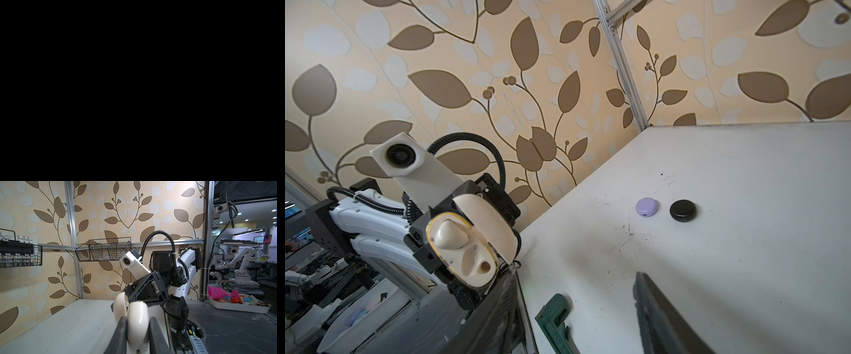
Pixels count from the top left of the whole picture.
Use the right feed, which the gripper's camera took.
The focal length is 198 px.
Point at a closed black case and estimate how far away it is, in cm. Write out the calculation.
Location: (683, 210)
Edge pixels: (683, 199), (683, 222)
Size in pixels = 222 − 199 = 23 px
Actual size ≈ 4.4 cm
Depth = focal length × actual size ÷ size in pixels = 198 × 4.4 ÷ 23 = 37.9 cm
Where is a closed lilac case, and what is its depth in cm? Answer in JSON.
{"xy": [647, 207], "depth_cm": 45.6}
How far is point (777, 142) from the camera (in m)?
0.45
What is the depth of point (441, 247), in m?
0.12
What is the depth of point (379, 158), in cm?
17.7
